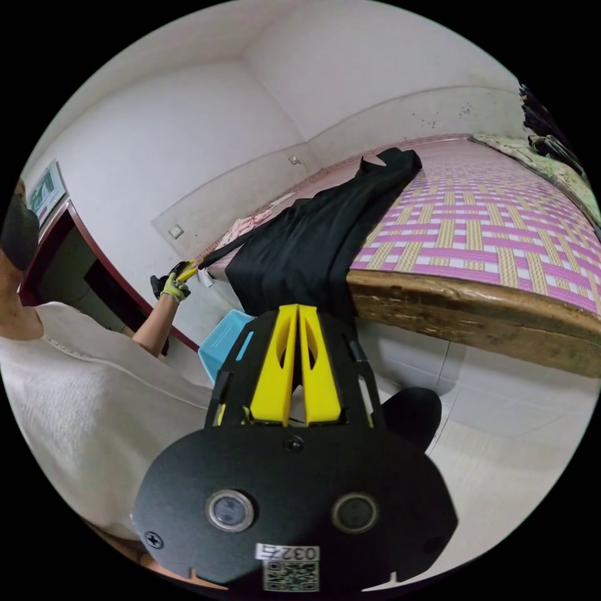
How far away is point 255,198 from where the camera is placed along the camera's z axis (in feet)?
5.264

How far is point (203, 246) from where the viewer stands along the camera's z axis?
1.431 m

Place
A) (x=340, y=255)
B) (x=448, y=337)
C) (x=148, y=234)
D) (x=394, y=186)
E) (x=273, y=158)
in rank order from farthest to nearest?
(x=273, y=158) > (x=148, y=234) > (x=394, y=186) > (x=340, y=255) > (x=448, y=337)

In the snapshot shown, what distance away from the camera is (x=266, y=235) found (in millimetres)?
506

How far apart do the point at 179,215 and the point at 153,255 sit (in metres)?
0.418

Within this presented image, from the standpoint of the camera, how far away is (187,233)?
1.314m

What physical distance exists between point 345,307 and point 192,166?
74.86 inches

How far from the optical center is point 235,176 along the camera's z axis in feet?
4.654

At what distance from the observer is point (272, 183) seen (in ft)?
5.458

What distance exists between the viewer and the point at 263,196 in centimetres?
164.7

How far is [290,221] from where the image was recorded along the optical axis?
0.454m

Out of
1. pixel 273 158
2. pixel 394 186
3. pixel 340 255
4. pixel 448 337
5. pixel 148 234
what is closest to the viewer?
pixel 448 337

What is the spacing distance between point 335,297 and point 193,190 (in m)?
1.771

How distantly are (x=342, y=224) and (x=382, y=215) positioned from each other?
0.077m

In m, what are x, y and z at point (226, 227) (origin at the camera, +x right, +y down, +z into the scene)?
(-0.675, -0.765, 1.515)

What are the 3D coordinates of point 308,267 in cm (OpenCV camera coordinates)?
(1.3, -5.1, 22.0)

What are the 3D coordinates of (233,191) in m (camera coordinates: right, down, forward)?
(-0.632, -1.132, 1.454)

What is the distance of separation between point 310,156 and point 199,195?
153.2 centimetres

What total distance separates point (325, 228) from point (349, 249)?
0.073m

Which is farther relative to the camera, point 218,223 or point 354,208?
point 218,223

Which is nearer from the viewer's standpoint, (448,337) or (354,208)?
(448,337)

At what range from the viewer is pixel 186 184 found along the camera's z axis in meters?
1.177

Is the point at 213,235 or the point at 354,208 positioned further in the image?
the point at 213,235
